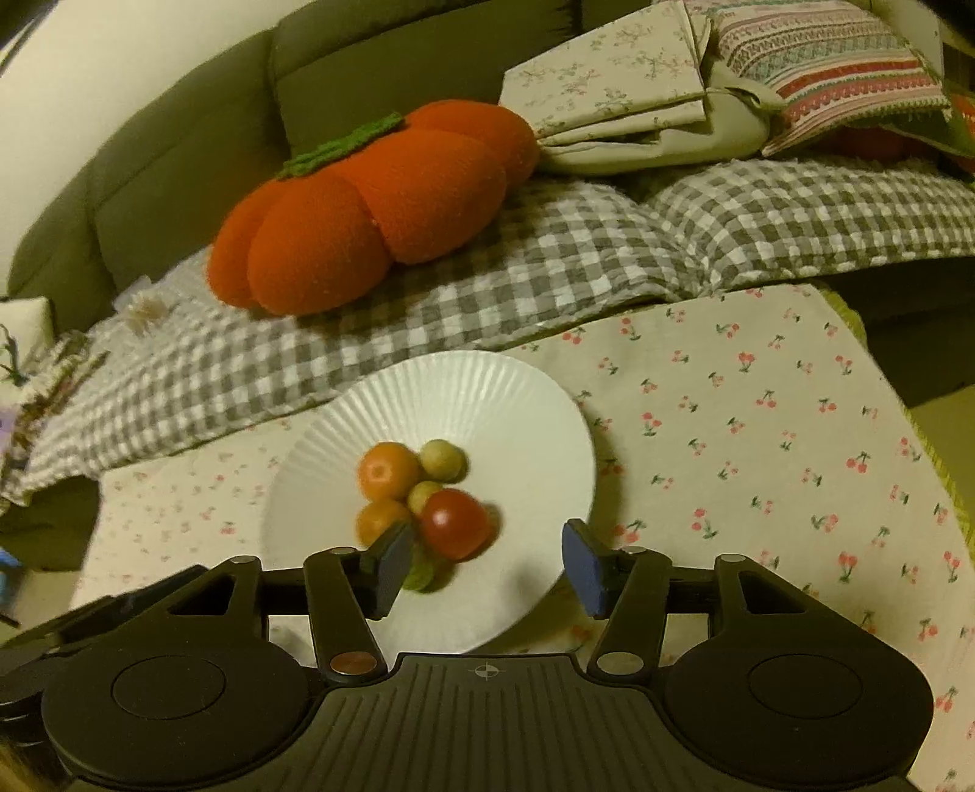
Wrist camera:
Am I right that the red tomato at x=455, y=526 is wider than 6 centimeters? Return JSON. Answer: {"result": false}
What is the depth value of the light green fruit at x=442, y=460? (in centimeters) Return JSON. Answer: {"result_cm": 28.4}
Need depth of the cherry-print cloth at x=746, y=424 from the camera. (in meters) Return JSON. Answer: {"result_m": 0.259}
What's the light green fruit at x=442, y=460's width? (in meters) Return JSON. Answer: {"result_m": 0.030}
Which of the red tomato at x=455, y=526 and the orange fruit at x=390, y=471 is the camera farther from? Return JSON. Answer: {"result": "orange fruit"}
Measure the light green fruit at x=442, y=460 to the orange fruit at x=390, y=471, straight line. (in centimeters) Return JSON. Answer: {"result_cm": 3.3}
